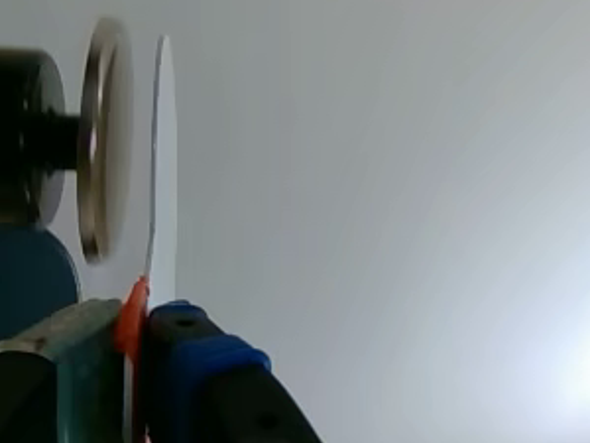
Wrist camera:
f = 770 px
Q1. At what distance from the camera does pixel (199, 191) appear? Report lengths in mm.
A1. About 1389 mm.

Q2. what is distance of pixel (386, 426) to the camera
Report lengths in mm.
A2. It's 2035 mm away.

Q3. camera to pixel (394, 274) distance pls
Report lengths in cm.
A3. About 158.2 cm.

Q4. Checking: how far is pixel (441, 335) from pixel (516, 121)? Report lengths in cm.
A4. Best guess: 59.5 cm.

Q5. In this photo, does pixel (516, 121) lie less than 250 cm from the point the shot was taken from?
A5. Yes

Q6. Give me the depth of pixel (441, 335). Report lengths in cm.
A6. 174.0 cm.

